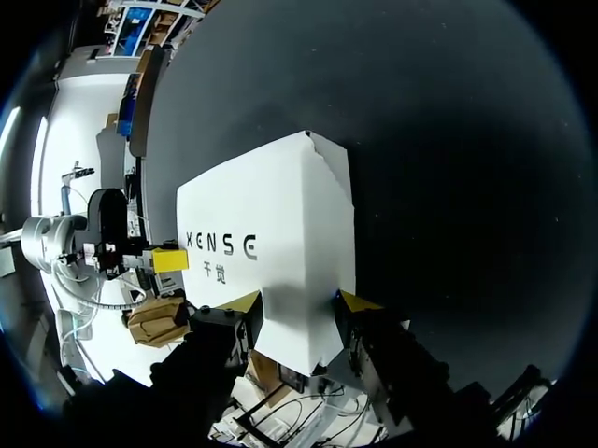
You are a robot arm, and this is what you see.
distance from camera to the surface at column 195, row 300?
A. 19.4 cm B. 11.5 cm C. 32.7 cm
A.
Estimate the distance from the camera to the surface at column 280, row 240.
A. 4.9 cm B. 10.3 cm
B.
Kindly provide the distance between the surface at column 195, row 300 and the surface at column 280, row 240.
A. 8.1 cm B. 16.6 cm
B.
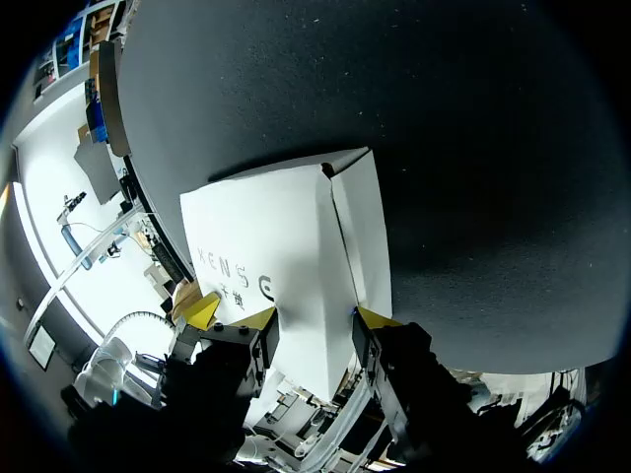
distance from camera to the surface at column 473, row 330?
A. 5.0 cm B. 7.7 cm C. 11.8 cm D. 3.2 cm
C.
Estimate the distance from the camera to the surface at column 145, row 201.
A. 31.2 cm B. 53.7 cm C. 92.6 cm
C.
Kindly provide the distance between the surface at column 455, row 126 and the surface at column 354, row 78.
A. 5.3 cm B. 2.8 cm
A.
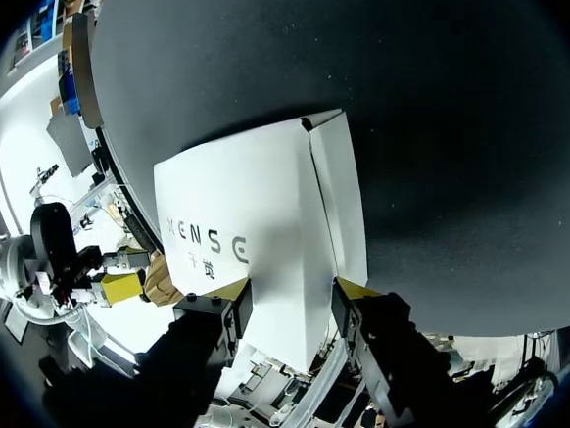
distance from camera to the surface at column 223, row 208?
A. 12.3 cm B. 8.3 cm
A.
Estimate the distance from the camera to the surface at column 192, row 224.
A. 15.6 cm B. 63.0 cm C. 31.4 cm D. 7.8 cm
A.
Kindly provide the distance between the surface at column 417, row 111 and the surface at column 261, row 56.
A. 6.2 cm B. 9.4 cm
B.
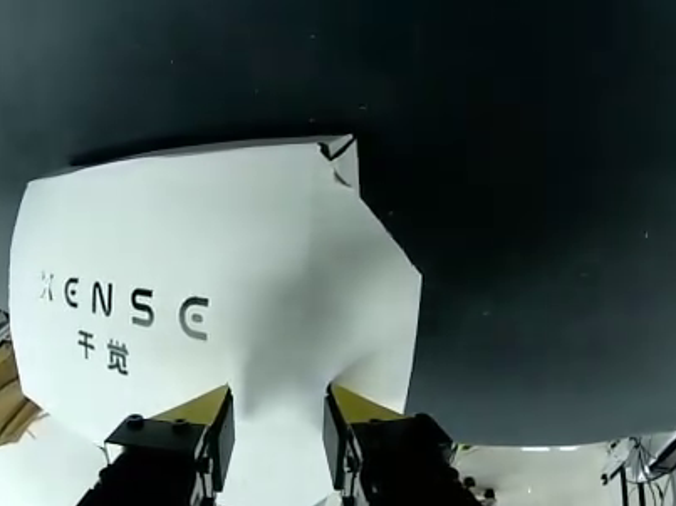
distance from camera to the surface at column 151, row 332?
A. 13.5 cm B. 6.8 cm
A.
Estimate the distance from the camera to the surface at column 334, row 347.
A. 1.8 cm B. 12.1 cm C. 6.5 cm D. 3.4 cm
B.
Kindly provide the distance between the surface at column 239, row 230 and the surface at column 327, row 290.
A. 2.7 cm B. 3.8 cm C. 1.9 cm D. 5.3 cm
B.
